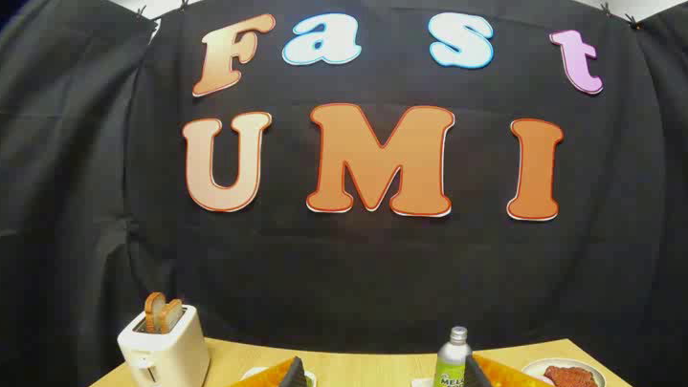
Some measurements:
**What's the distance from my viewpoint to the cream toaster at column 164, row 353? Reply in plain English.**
About 37.3 centimetres from the camera.

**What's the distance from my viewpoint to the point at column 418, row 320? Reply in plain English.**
About 70.0 centimetres from the camera.

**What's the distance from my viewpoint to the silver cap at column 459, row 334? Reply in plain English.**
About 40.1 centimetres from the camera.

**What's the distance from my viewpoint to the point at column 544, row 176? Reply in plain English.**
About 67.0 centimetres from the camera.

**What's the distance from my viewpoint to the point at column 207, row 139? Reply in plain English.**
About 80.3 centimetres from the camera.

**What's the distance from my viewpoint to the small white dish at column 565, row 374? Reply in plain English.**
About 38.7 centimetres from the camera.

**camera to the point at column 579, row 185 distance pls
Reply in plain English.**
65.4 centimetres, roughly.

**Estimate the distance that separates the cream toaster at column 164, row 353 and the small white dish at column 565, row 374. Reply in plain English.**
About 72.7 centimetres, straight-line.

